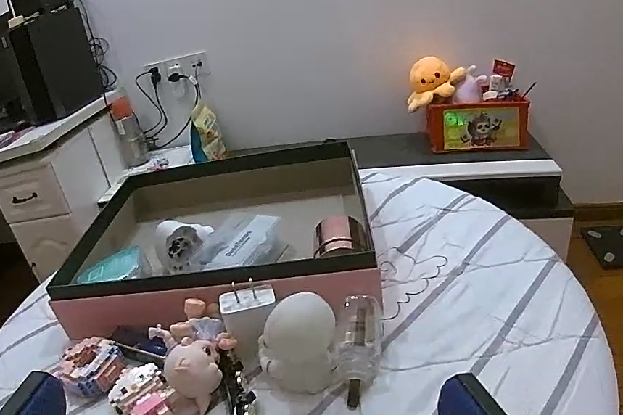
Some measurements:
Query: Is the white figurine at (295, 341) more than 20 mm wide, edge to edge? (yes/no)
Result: Yes.
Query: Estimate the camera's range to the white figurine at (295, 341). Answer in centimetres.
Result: 27.1
